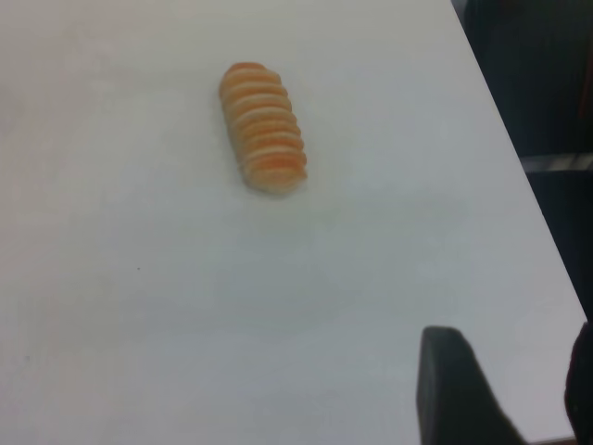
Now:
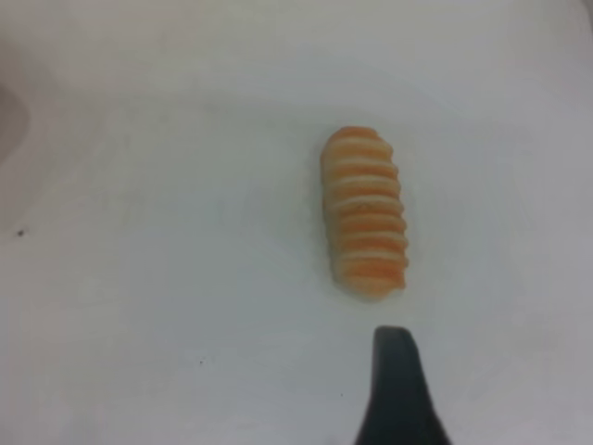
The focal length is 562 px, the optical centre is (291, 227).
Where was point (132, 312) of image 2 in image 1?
[70, 241]
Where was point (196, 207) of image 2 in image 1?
[116, 151]
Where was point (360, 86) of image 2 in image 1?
[247, 40]
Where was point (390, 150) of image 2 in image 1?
[277, 76]
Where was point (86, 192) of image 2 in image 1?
[15, 155]
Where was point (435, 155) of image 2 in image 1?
[319, 81]
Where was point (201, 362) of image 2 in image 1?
[138, 269]
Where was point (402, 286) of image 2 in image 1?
[303, 175]
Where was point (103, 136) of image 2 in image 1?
[25, 110]
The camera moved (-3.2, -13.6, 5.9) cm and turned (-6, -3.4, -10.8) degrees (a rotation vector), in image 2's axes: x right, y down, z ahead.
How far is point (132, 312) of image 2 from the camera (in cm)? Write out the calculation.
Match in image 1: (70, 241)
Lens distortion: small
Without the rotation = (70, 241) rotated by (6, 3.4, 10.8) degrees = (113, 145)
Shift in y = 145 - 312 = -167 px
Pixels from centre = 145 - 227 = -82 px
Depth = (focal length * move down - pixels from centre * move ahead) / shift = (562 * (-13.6) - (-82) * 5.9) / (-167) = (-7643.2 - (-483.8)) / (-167) = -7159.4 / (-167) = 42.9 cm
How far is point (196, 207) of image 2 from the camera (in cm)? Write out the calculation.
Match in image 1: (116, 151)
Lens distortion: small
Without the rotation = (116, 151) rotated by (6, 3.4, 10.8) degrees = (171, 63)
Shift in y = 63 - 207 = -144 px
Pixels from centre = 63 - 227 = -164 px
Depth = (focal length * move down - pixels from centre * move ahead) / shift = (562 * (-13.6) - (-164) * 5.9) / (-144) = (-7643.2 - (-967.6)) / (-144) = -6675.6 / (-144) = 46.4 cm
